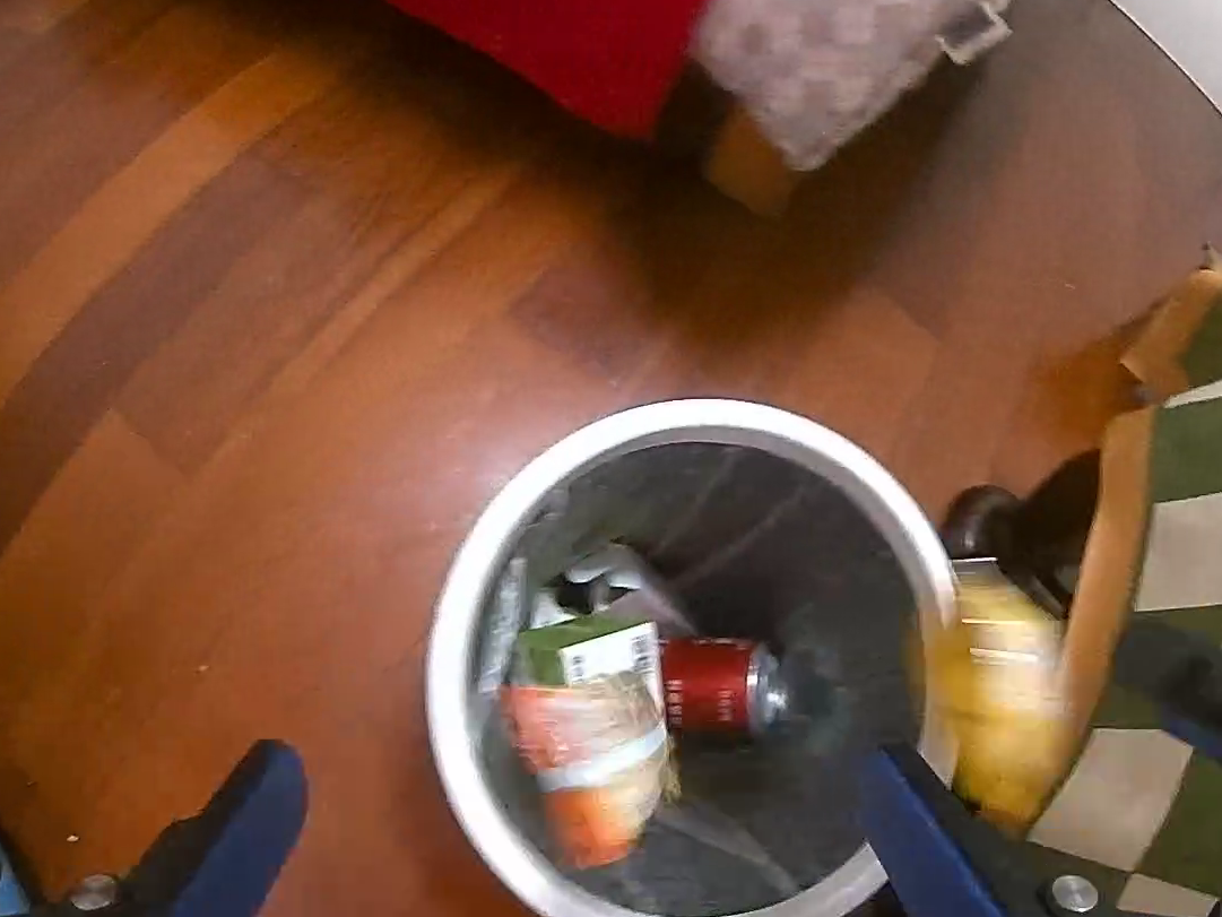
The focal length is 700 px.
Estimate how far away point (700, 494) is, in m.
0.376
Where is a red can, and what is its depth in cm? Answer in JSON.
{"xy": [720, 685], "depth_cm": 42.6}
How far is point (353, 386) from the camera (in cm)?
57.2
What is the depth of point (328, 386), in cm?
56.9
